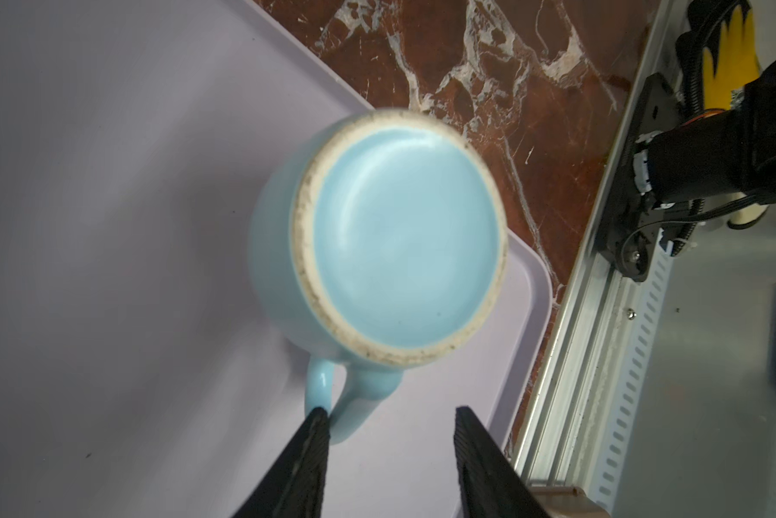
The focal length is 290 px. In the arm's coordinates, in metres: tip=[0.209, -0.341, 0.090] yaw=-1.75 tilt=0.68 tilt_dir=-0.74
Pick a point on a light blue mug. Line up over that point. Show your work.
Light blue mug: pixel (378, 243)
Going straight down, the gripper lands at: (335, 367)
Gap right in the picture ≈ -0.014 m (measured in the arm's xy plane; from this camera angle, the point appears right of the landing spot)
Gap up in the picture ≈ 0.051 m
Picture right, in the arm's axes = (cos(yaw), sin(yaw)) = (cos(-1.75), sin(-1.75)) = (-0.178, -0.984)
Picture up, in the arm's axes = (-sin(yaw), cos(yaw)) = (0.984, -0.178)
Move = gap right × picture right + gap up × picture up = -0.014 × (-0.178, -0.984) + 0.051 × (0.984, -0.178) = (0.053, 0.005) m
Target = tip + move = (0.209, -0.341) + (0.053, 0.005) = (0.262, -0.336) m
Length of the move = √(0.053² + 0.005²) = 0.053 m
Already lined up (within 0.02 m)? 0.053 ≥ 0.02, so no
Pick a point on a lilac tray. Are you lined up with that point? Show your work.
Lilac tray: pixel (142, 380)
Going straight down, the gripper lands at: (335, 367)
Gap right in the picture ≈ -0.087 m
Gap up in the picture ≈ 0.004 m
Picture right, in the arm's axes = (cos(yaw), sin(yaw)) = (cos(-1.75), sin(-1.75)) = (-0.178, -0.984)
Picture up, in the arm's axes = (-sin(yaw), cos(yaw)) = (0.984, -0.178)
Move = gap right × picture right + gap up × picture up = -0.087 × (-0.178, -0.984) + 0.004 × (0.984, -0.178) = (0.019, 0.085) m
Target = tip + move = (0.209, -0.341) + (0.019, 0.085) = (0.228, -0.256) m
Length of the move = √(0.019² + 0.085²) = 0.087 m
Lined up (within 0.02 m)? 0.087 ≥ 0.02, so no
